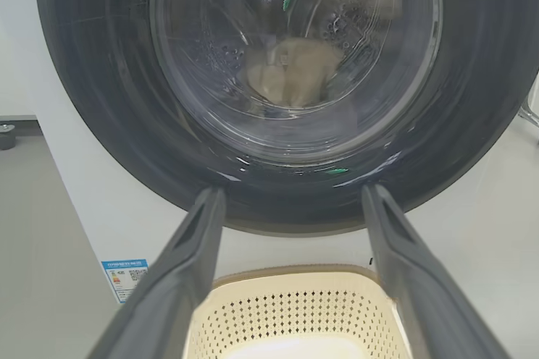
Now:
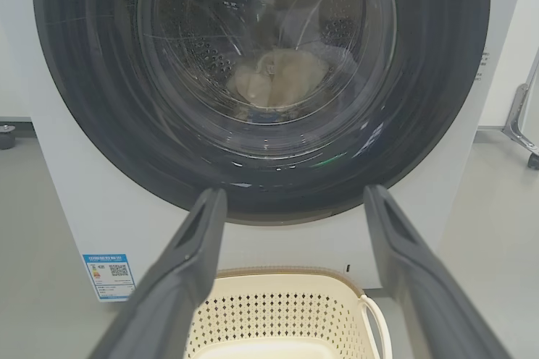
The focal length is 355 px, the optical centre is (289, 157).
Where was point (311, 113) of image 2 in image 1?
[336, 108]
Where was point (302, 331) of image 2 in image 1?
[328, 326]
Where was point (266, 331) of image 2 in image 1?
[291, 328]
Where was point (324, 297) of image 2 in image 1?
[350, 293]
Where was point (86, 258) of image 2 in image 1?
[105, 265]
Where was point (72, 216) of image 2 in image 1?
[88, 222]
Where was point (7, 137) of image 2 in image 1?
[7, 137]
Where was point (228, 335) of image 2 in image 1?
[254, 334]
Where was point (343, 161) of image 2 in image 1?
[372, 158]
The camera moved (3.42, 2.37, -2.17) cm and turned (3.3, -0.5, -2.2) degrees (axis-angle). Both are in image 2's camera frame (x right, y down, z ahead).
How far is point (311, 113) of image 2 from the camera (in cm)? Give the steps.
In image 1: (336, 108)
Lens distortion: small
Without the rotation = (336, 108) rotated by (-3.3, 0.5, 2.2) degrees = (340, 131)
Shift in x = 340 − 311 = 29 px
Pixels from centre = 340 − 289 = 51 px
Depth = (focal length × move right − pixels from centre × move ahead) ÷ shift = (355 × 3.42 − 51 × (-2.17)) ÷ 29 = (1214.1 − (-110.67)) ÷ 29 = 1324.77 ÷ 29 = 45.7 cm
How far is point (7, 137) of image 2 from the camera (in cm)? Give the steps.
In image 1: (7, 137)
Lens distortion: too large to triangulate
Estimated depth ≈ 86.6 cm
